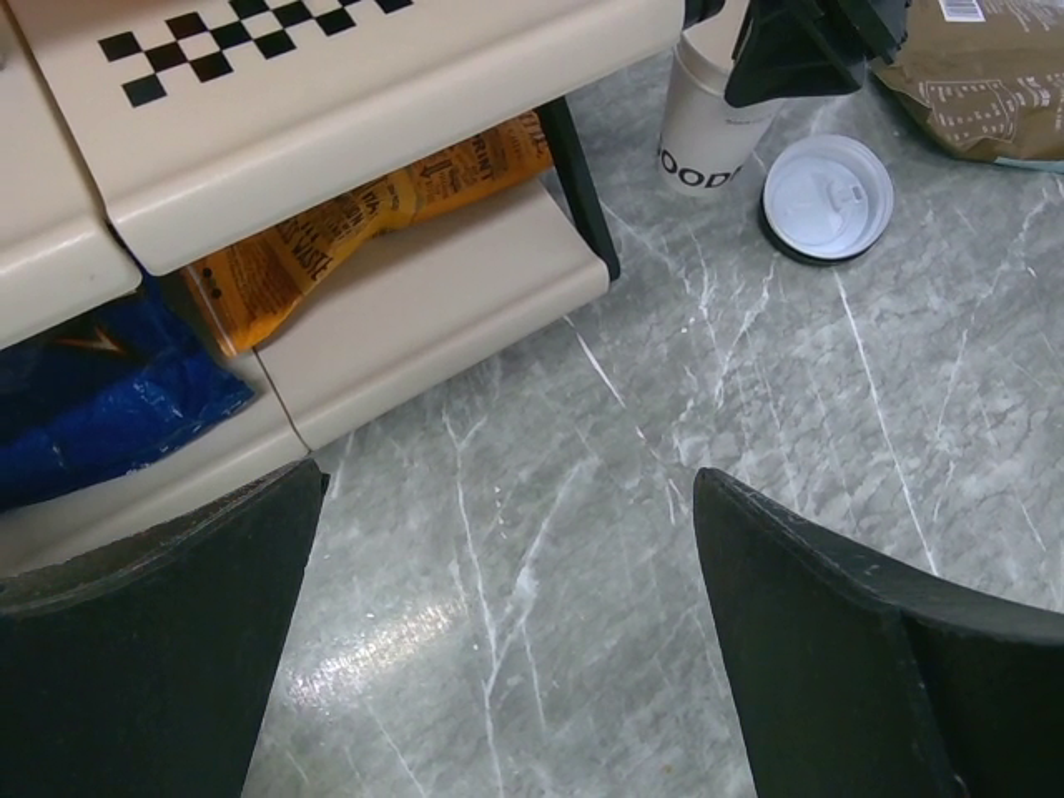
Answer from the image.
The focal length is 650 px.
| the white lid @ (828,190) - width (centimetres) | 9.2 |
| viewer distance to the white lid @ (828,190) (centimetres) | 48.2 |
